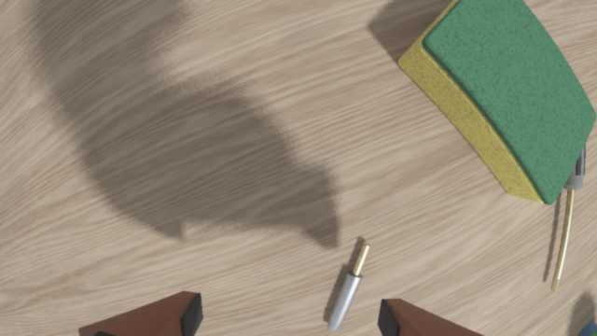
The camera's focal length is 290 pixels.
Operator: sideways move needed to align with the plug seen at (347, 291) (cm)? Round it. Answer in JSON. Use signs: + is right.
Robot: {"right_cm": 3}
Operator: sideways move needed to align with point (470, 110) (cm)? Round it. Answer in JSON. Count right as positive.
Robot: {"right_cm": 8}
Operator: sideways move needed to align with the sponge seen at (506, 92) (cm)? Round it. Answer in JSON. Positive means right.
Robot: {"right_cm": 10}
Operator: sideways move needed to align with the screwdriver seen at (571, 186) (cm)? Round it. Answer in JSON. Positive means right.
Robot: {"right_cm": 18}
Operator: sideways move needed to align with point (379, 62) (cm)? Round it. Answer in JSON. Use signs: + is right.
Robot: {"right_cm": 5}
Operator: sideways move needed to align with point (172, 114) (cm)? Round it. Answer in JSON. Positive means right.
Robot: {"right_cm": -6}
